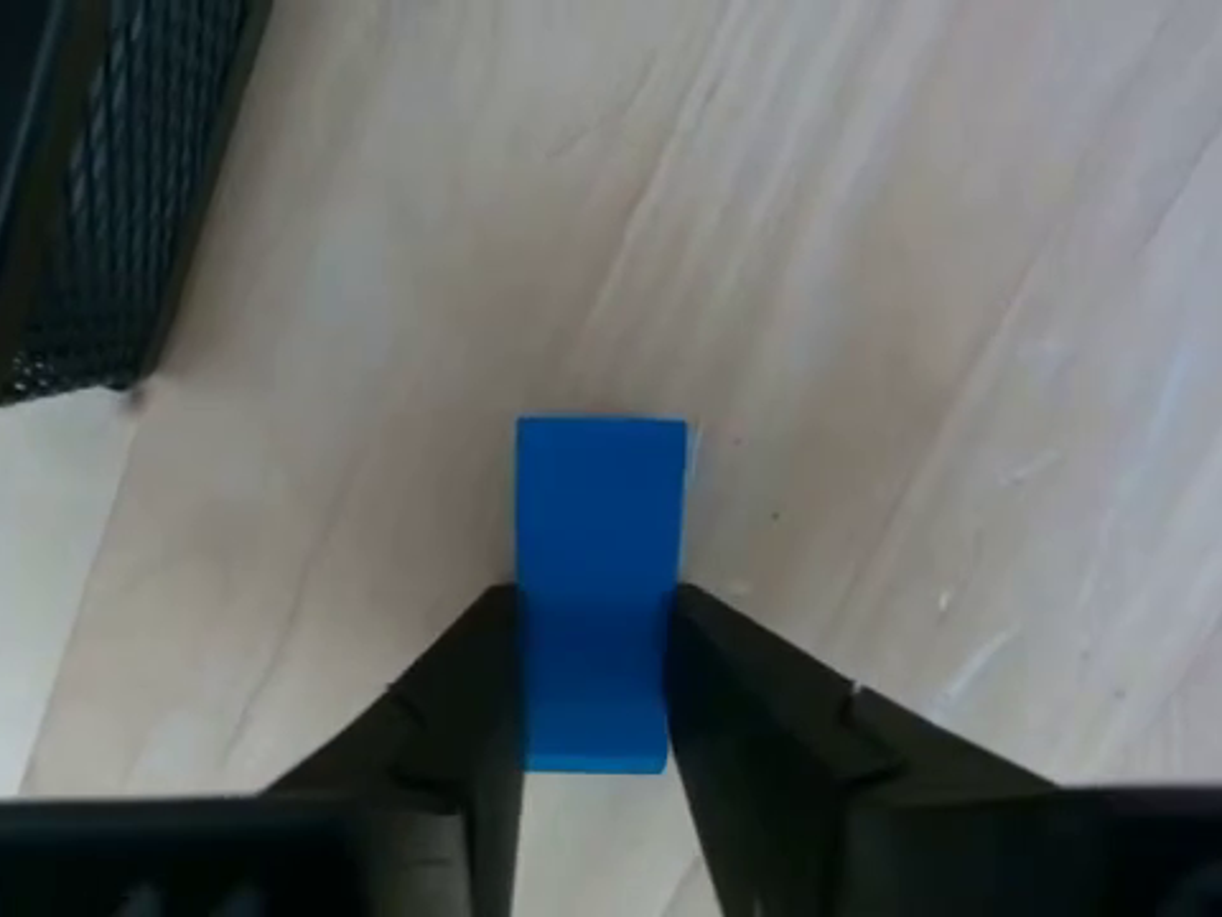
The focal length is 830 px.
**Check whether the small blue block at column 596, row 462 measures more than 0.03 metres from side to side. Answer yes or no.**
No

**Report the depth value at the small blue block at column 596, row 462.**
Approximately 9.6 centimetres

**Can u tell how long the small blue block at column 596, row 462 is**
Approximately 4.3 centimetres

